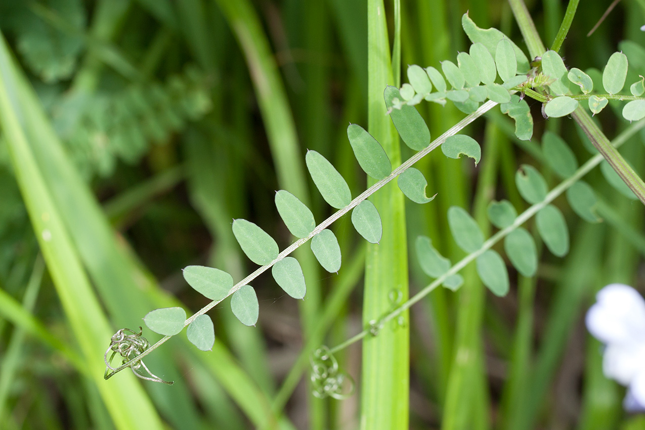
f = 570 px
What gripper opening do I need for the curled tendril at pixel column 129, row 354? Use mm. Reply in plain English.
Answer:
A gripper closing on the curled tendril at pixel column 129, row 354 needs an opening of about 15 mm.
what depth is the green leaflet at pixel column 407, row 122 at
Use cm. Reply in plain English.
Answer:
The z-distance from the camera to the green leaflet at pixel column 407, row 122 is 15.9 cm.
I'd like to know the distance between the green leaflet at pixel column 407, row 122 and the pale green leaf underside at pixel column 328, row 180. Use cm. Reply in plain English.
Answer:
The straight-line distance between the green leaflet at pixel column 407, row 122 and the pale green leaf underside at pixel column 328, row 180 is 2.8 cm.
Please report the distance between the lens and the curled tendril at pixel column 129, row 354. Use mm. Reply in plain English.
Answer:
The curled tendril at pixel column 129, row 354 has a depth from the camera of 159 mm.
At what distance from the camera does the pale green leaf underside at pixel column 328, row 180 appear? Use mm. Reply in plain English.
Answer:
In camera coordinates, the pale green leaf underside at pixel column 328, row 180 has a depth of 153 mm.
